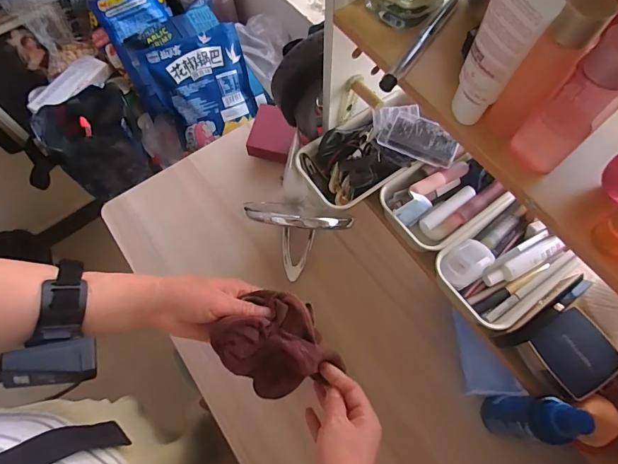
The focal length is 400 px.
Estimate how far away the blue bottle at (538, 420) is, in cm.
40.7
